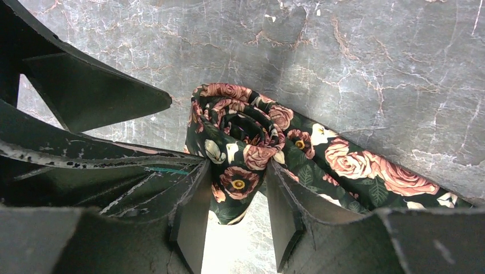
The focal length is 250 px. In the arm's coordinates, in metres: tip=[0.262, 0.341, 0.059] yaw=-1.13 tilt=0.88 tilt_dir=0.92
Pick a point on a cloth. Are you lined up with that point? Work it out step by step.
Cloth: pixel (246, 131)
Going straight down, the gripper lands at: (238, 165)
Gap right in the picture ≈ -0.008 m (measured in the arm's xy plane; from this camera angle, the point appears right of the landing spot)
Gap up in the picture ≈ 0.019 m
Picture right, in the arm's axes = (cos(yaw), sin(yaw)) = (cos(-1.13), sin(-1.13)) = (0.427, -0.904)
Picture up, in the arm's axes = (-sin(yaw), cos(yaw)) = (0.904, 0.427)
Move = gap right * picture right + gap up * picture up = -0.008 * (0.427, -0.904) + 0.019 * (0.904, 0.427) = (0.014, 0.015) m
New position = tip + move = (0.262, 0.341) + (0.014, 0.015) = (0.276, 0.356) m
Distance to move = sqrt(0.014^2 + 0.015^2) = 0.021 m
Lined up (within 0.02 m)? 0.021 >= 0.02, so no
